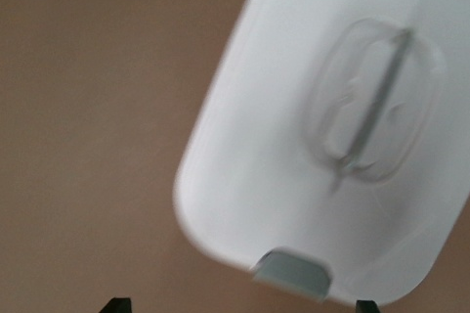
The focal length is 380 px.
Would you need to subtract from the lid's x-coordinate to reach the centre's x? Yes.
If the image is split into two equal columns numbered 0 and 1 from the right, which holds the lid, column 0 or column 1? Column 0.
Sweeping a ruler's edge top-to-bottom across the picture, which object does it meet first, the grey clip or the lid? The lid.
